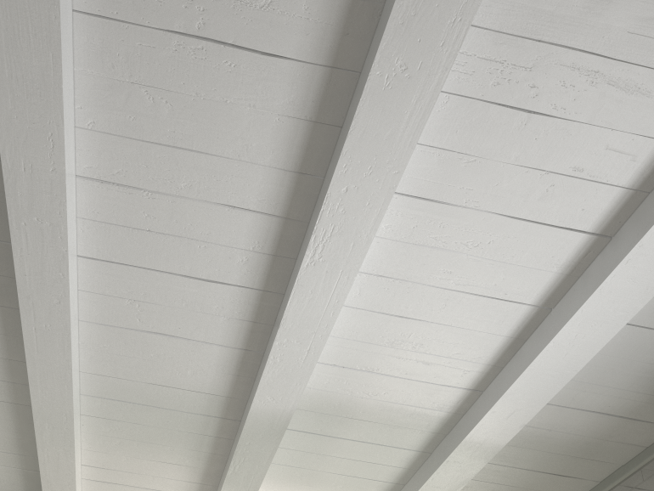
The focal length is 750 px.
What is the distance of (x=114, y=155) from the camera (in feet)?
6.68

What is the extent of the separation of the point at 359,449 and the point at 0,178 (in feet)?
6.37

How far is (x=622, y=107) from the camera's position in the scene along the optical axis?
1.86 m

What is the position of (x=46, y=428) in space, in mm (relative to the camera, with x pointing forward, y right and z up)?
(3102, -1191, -776)

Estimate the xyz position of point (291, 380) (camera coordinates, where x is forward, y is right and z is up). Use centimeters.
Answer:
(270, -13, -49)

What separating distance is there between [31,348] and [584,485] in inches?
97.8

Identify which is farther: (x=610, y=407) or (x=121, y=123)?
(x=610, y=407)

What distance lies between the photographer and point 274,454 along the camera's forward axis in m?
3.17

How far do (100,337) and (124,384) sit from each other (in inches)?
13.3

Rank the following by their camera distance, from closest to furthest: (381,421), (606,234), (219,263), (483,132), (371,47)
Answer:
(371,47) → (483,132) → (606,234) → (219,263) → (381,421)

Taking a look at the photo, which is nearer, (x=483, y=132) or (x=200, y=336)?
(x=483, y=132)

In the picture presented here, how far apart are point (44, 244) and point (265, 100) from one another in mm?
832

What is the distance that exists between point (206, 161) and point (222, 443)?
1.71 meters

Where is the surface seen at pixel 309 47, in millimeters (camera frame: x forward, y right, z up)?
(1758, -41, 460)

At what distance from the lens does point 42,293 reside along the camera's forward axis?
93.5 inches

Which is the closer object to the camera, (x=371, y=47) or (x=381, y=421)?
(x=371, y=47)

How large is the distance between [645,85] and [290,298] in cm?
114

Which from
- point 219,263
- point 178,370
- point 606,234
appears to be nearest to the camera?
point 606,234

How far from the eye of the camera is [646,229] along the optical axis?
6.71 feet

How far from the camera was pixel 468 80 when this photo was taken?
5.95 feet

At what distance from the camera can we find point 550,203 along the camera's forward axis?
6.93ft

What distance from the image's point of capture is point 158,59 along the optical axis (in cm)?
180

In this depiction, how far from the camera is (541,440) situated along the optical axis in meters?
3.15
